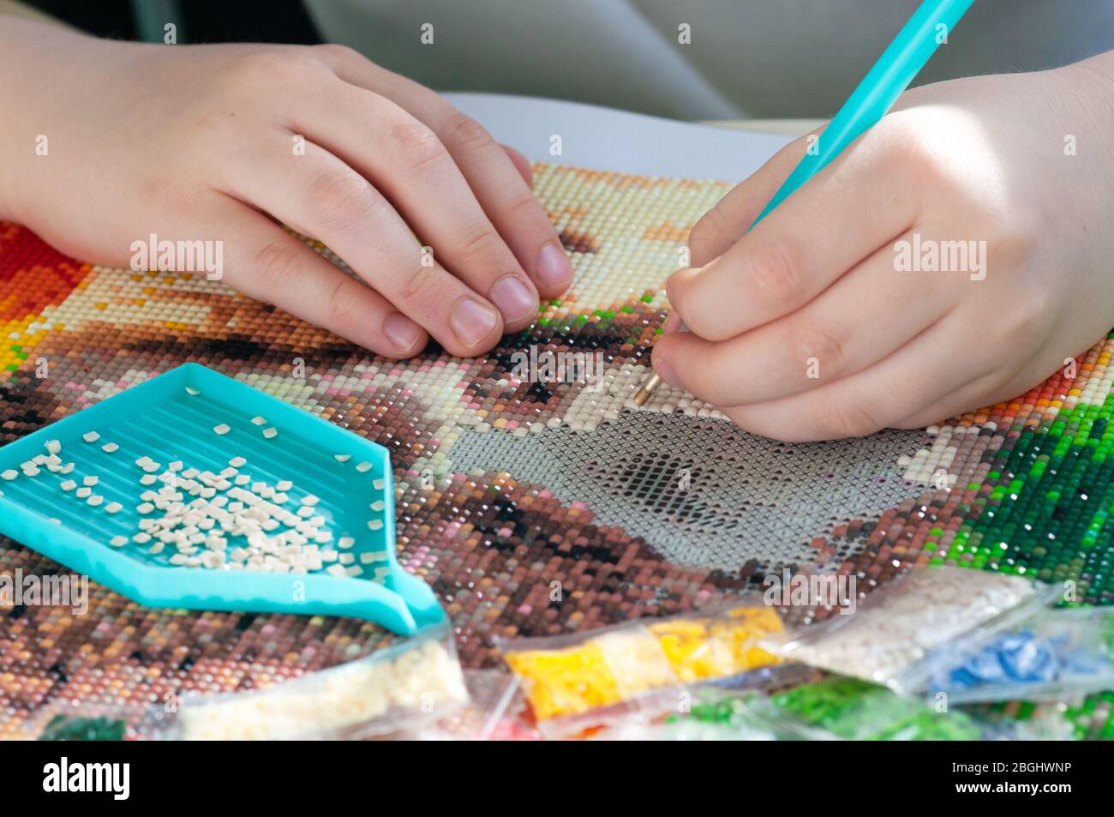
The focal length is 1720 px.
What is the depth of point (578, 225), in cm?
48.9
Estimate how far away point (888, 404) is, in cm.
38.8
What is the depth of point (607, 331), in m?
0.447
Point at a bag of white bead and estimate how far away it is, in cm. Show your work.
Pixel: (914, 623)
Endpoints: (765, 648), (1059, 585)
Size in the image = √((1059 − 765)² + (648 − 585)²) = 301 px
Real size ≈ 6.0 cm
Distance = focal length × real size / size in the image = 1720 × 6.0 / 301 = 34.3 cm
